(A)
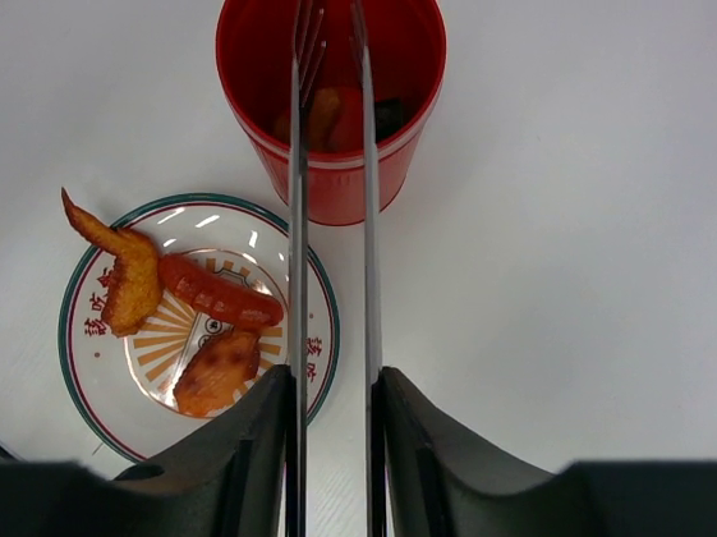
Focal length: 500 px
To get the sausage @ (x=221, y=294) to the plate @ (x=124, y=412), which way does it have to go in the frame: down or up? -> down
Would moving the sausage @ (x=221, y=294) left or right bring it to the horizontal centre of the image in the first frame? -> right
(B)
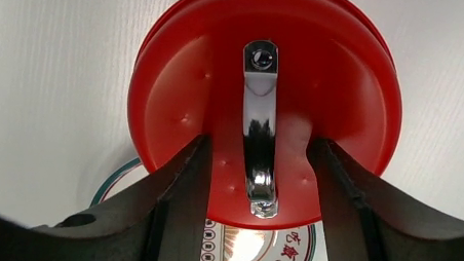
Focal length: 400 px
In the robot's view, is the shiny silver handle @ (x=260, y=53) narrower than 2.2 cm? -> Yes
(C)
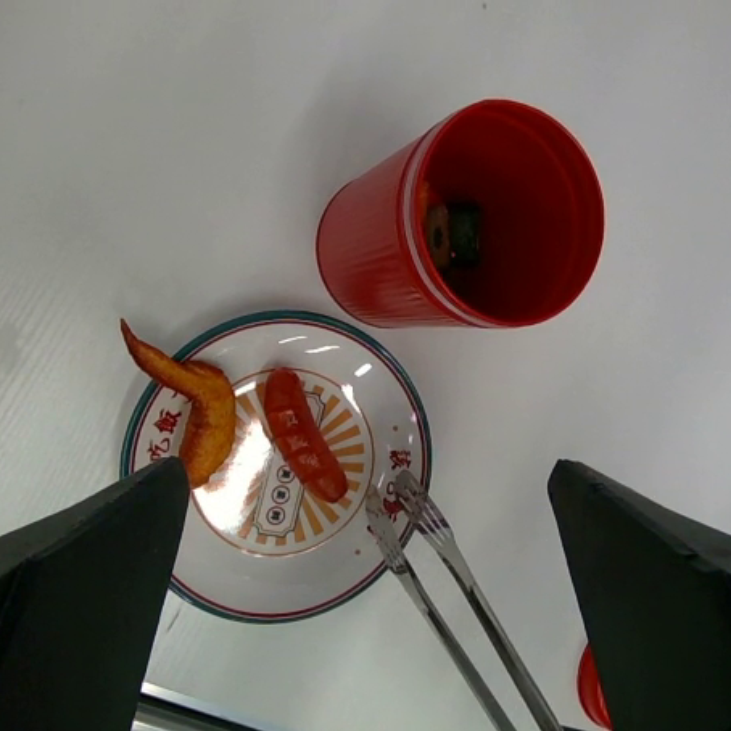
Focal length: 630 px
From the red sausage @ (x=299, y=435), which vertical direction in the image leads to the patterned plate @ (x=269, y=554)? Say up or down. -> down
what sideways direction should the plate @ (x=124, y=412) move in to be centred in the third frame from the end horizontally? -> right
